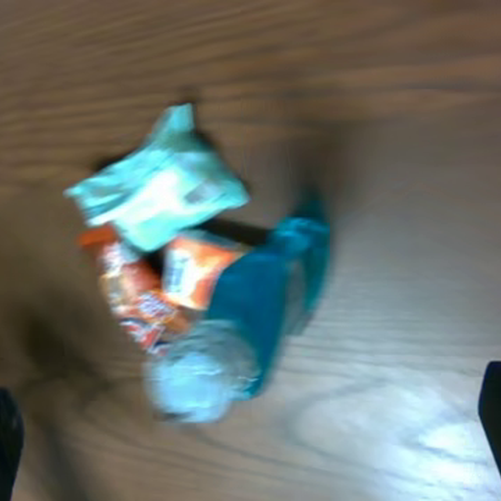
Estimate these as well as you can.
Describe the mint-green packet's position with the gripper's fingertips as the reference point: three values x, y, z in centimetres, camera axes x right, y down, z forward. (-5.3, -7.3, 21.5)
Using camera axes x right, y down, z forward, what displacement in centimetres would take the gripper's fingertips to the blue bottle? (-0.9, 1.0, 6.9)
